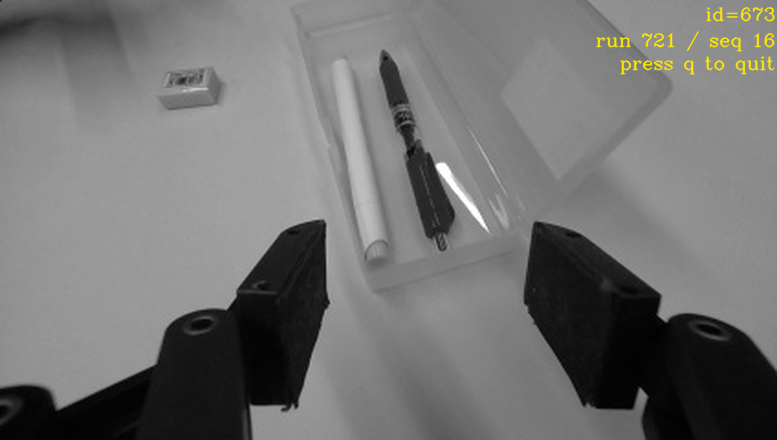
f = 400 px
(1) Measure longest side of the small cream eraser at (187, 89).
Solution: 3.7 centimeters
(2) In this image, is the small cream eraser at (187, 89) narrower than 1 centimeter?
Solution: no
